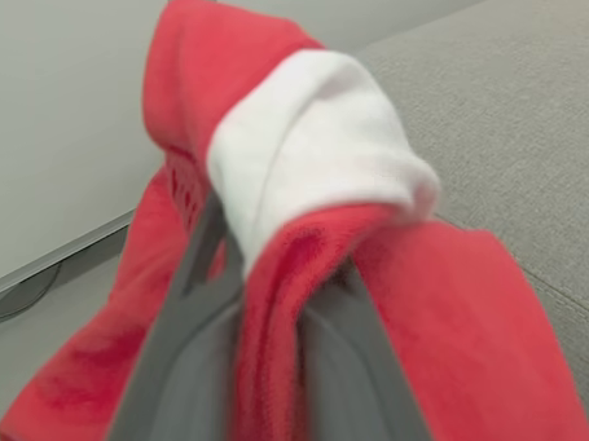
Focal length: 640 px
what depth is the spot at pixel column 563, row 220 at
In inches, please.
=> 16.3 in
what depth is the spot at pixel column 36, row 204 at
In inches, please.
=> 29.1 in
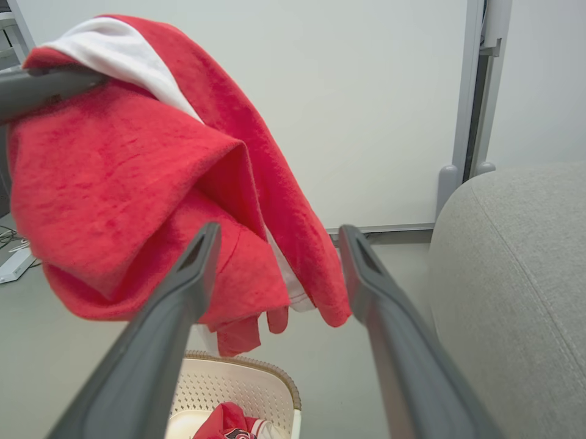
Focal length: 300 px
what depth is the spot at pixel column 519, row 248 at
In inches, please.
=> 11.9 in
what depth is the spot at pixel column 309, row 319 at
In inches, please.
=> 26.7 in
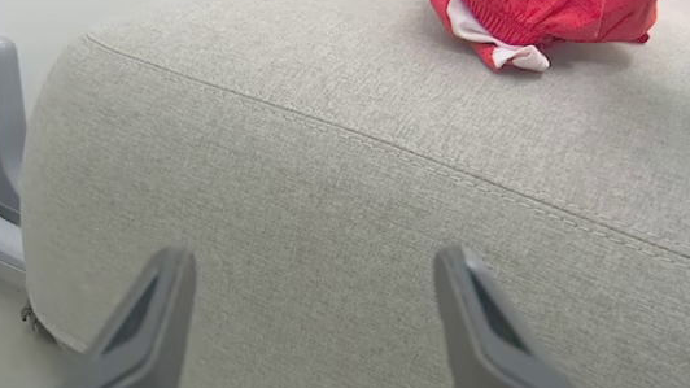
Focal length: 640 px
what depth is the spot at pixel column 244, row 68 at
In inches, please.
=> 14.0 in
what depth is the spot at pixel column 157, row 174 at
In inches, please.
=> 14.0 in
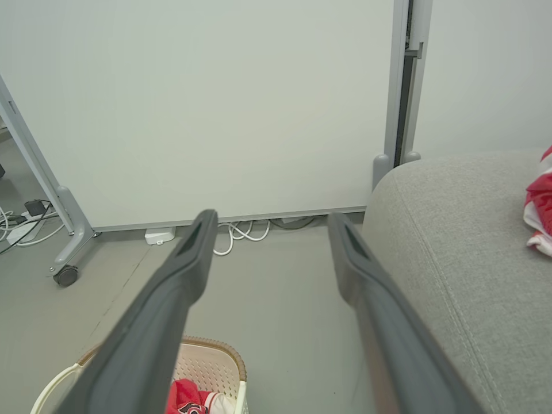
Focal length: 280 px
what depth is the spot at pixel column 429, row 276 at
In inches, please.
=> 11.2 in
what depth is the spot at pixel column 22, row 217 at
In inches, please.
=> 46.4 in
